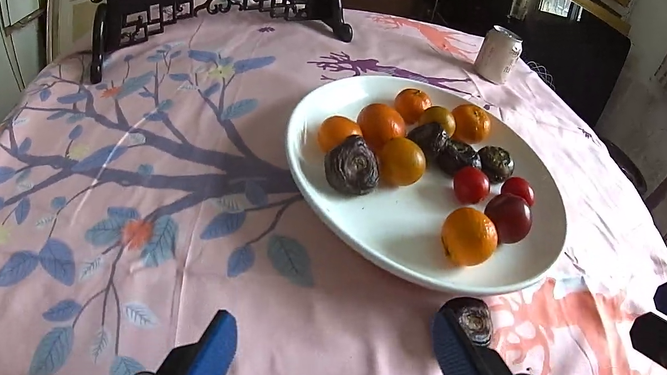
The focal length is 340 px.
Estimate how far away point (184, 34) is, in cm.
42.0
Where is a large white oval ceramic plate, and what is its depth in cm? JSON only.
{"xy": [393, 227], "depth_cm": 24.5}
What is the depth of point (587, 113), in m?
1.20
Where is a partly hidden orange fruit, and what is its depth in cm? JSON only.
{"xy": [467, 232], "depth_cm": 21.0}
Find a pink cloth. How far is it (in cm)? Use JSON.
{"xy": [136, 205], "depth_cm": 22.7}
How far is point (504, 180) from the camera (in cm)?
29.4
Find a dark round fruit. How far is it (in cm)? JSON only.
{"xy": [349, 167], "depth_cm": 23.9}
